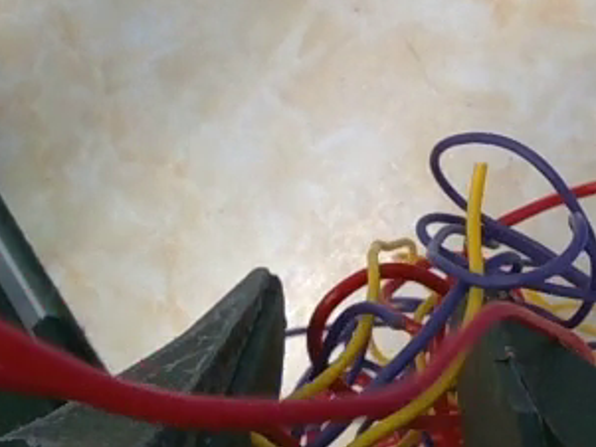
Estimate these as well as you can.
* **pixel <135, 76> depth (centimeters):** 36.6
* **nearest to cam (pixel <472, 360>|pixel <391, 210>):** pixel <472, 360>
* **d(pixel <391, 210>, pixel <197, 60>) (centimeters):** 11.1
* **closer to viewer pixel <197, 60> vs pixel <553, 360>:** pixel <553, 360>
